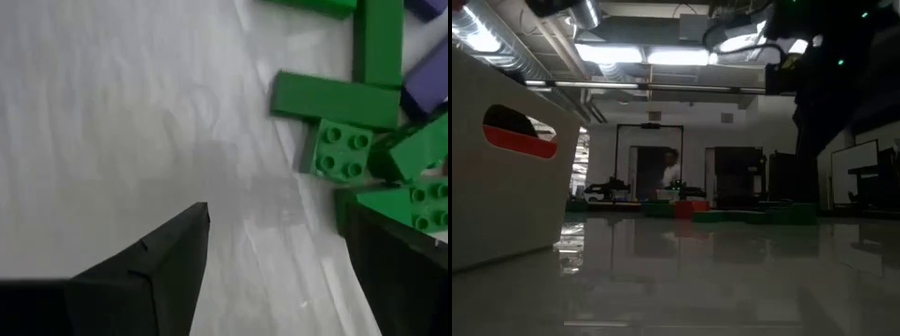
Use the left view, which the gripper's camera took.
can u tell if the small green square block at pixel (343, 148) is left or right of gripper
right
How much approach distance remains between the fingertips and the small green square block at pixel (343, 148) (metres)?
0.066 m
